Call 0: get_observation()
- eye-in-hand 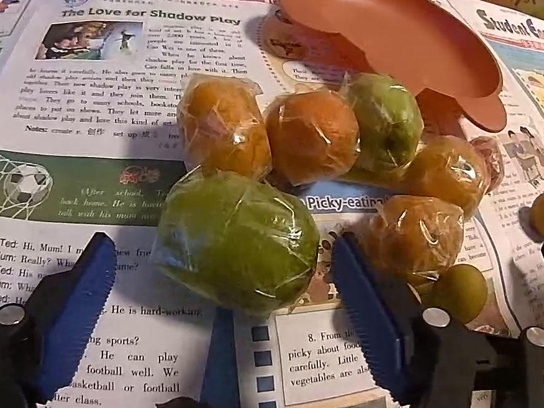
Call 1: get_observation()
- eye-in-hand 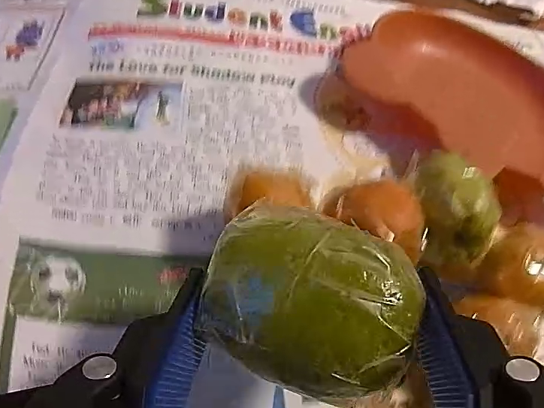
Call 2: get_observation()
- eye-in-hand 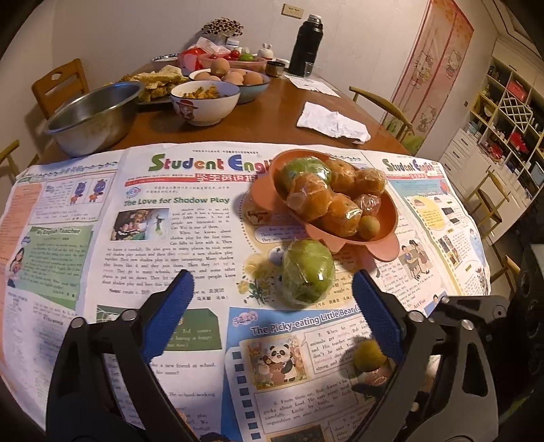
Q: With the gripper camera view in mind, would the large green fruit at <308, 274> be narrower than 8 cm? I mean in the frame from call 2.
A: Yes
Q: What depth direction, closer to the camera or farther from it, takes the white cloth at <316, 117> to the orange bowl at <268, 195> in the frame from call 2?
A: Closer
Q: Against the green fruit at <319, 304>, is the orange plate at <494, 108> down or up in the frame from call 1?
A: Up
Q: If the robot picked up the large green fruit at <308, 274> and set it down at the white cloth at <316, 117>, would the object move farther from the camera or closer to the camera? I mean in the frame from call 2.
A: Farther
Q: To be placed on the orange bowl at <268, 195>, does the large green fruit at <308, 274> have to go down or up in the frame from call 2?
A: Up
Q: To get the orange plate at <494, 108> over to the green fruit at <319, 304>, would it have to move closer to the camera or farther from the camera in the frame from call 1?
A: Closer
